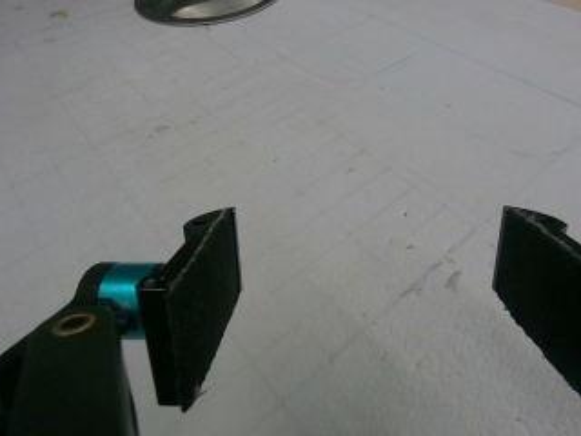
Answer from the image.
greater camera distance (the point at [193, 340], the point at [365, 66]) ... point at [365, 66]
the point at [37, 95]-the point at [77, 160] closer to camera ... point at [77, 160]
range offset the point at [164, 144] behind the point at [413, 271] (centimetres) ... 8.0
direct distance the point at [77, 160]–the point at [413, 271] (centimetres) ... 20.7
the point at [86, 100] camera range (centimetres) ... 29.4
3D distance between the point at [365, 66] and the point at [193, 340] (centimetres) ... 26.2
